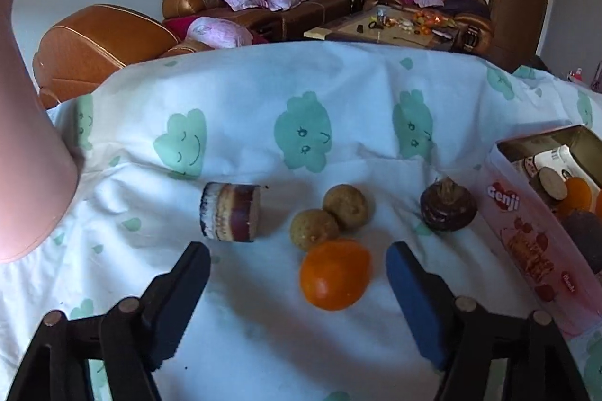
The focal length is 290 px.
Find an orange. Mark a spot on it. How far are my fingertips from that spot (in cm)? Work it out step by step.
Where the fingertips would meet: at (296, 246), depth ~ 13.1 cm
Orange: at (335, 271), depth ~ 12.8 cm
Ahead = object depth - fingertip depth = 12.8 - 13.1 = -0.3 cm
Right of the fingertips ~ 1.8 cm
Down from the fingertips ~ 1.2 cm
Straight-line distance = sqrt(ahead**2 + right**2 + down**2) = sqrt((-0.3)**2 + 1.8**2 + 1.2**2) = 2.2 cm
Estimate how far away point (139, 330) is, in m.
0.061
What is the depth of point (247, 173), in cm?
21.5
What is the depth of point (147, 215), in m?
0.174
